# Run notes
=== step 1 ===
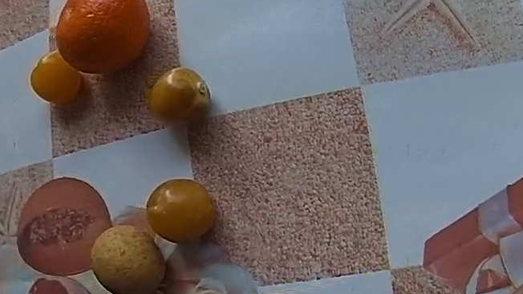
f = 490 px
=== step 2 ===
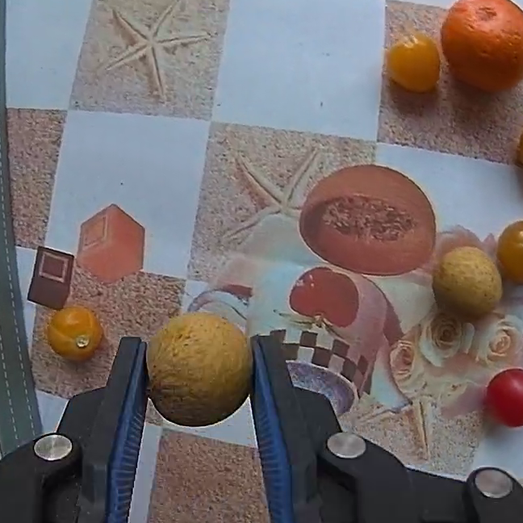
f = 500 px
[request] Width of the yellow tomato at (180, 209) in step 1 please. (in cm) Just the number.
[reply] 2.5
